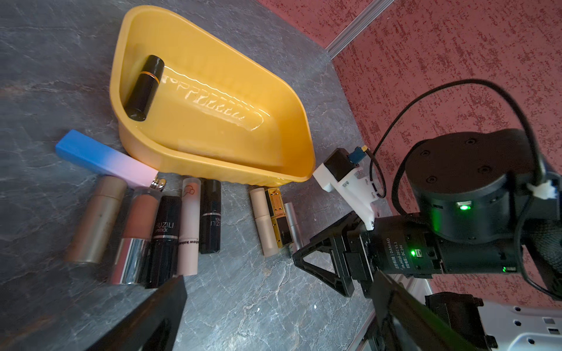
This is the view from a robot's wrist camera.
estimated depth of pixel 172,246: 7.2 inches
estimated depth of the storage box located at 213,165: 7.4 inches
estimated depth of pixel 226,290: 8.6 inches
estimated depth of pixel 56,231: 5.9 inches
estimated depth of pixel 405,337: 3.1 inches
